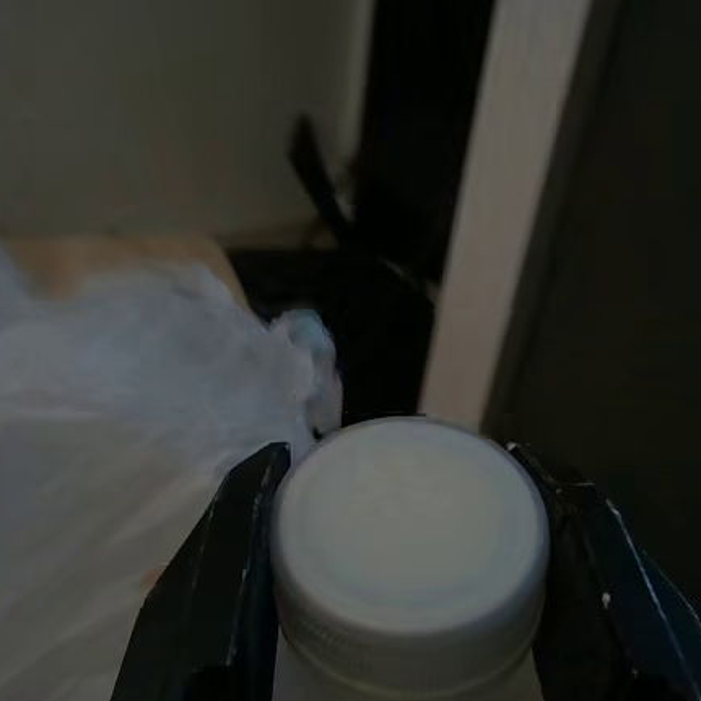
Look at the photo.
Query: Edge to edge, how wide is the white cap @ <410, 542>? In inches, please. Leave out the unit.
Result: 1.3
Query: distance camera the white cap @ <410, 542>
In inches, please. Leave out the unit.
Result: 3.1
